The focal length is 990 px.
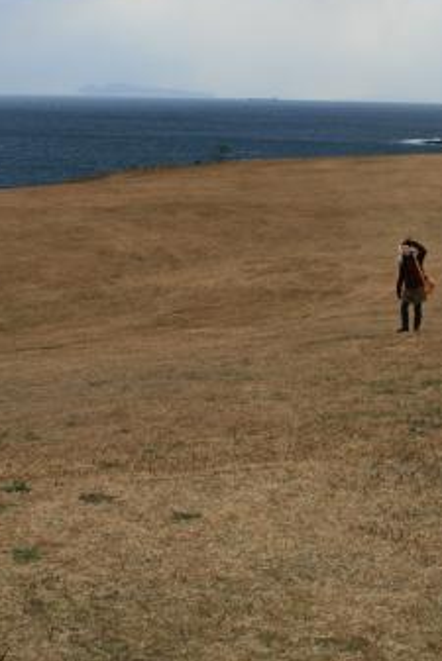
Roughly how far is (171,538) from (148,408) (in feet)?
16.8

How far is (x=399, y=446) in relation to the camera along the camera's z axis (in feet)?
38.0

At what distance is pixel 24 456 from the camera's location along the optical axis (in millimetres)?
11992

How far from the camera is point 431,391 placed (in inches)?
556

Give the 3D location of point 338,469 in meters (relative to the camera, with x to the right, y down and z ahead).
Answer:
(1.29, 1.52, 10.87)

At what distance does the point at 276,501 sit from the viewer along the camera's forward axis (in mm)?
9972

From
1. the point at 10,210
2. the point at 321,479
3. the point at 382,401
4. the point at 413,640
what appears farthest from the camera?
the point at 10,210

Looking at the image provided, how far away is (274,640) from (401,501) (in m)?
3.07

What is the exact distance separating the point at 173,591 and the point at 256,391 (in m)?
6.85

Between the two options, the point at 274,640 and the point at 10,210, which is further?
the point at 10,210

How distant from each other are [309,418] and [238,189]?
32.1 m

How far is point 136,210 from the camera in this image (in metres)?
37.5

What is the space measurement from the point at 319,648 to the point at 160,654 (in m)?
1.13

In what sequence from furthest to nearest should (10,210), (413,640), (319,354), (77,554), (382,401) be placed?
(10,210)
(319,354)
(382,401)
(77,554)
(413,640)

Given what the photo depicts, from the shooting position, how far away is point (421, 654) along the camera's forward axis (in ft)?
23.2

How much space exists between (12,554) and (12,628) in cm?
140

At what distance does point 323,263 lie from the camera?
1144 inches

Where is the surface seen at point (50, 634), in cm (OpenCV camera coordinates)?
(-124, 220, 731)

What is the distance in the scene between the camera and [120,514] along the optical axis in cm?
969

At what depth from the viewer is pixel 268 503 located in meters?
9.93

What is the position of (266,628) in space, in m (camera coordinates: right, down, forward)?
(0.34, 2.20, 7.43)

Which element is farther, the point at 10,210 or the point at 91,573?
the point at 10,210

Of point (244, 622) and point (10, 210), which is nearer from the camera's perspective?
point (244, 622)
